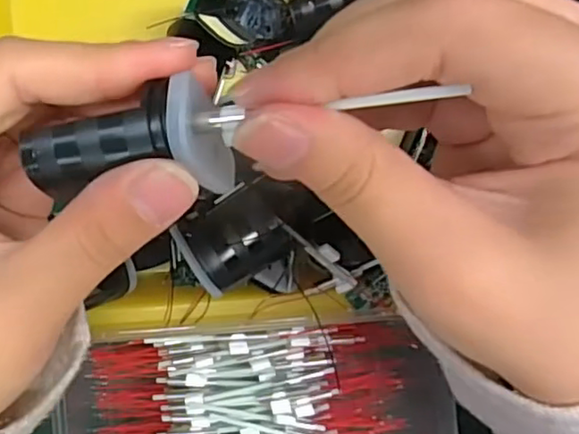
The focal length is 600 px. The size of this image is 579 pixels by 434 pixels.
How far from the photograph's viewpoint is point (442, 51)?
0.109 m

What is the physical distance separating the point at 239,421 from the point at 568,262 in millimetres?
187

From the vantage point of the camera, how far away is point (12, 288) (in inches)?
4.70

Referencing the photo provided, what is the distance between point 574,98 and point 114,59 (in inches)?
3.26

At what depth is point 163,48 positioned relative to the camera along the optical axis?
0.121 metres

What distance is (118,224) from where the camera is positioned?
4.76 inches

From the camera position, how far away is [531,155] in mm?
122

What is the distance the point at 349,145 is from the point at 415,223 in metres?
0.020

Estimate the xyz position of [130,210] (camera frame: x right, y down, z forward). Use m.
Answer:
(-0.033, -0.001, 0.120)

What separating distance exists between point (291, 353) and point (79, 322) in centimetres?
11.1

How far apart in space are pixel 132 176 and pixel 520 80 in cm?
7.2

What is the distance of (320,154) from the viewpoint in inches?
4.81

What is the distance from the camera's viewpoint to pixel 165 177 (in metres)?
0.118

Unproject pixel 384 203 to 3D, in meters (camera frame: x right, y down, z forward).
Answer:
(0.017, -0.003, 0.125)

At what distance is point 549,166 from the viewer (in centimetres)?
12.1

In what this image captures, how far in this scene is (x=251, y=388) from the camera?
28.2 cm

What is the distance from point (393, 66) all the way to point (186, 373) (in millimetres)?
201

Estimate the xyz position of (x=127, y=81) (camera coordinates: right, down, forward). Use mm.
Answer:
(-34, -29, 120)
